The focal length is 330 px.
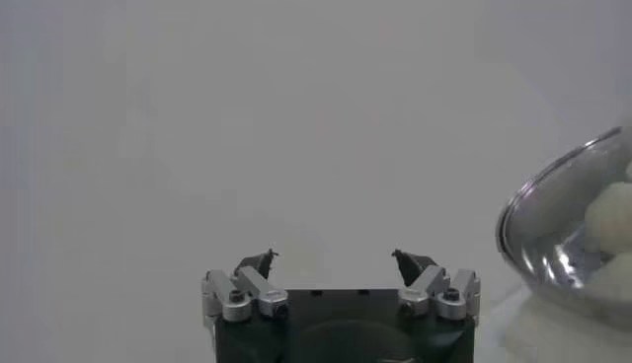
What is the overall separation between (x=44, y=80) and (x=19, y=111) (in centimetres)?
6.0

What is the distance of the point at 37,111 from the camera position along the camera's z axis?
472 mm

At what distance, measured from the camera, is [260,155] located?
49.8 cm

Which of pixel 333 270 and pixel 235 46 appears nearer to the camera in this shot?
pixel 235 46

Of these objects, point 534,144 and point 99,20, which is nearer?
point 99,20

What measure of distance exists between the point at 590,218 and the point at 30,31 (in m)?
0.721

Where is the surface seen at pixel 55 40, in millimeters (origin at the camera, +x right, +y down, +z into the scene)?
(-371, -208, 460)

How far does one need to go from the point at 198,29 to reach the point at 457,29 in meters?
0.384

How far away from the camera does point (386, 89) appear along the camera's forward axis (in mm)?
494

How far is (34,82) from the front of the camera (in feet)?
1.530

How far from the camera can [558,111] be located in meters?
0.514

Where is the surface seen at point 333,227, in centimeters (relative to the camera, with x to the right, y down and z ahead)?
(2.7, 6.4, 52.0)

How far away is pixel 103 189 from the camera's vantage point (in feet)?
1.616

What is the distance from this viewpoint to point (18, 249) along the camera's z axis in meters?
0.497

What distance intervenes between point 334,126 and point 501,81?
27.0 cm

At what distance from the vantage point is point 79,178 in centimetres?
48.8
